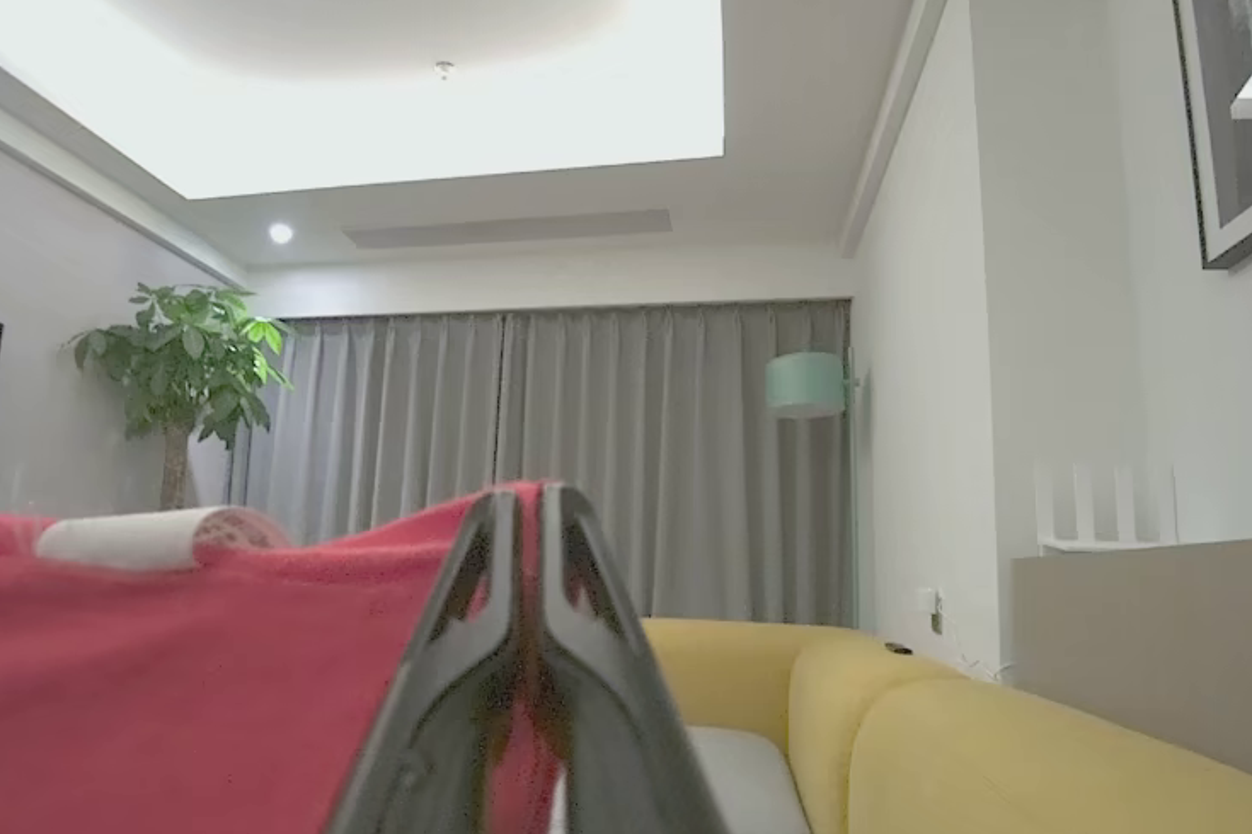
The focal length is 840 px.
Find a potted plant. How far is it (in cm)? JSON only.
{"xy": [189, 358], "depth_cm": 333.7}
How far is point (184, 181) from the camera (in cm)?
342.0
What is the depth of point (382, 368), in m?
4.120
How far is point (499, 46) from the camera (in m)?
2.699
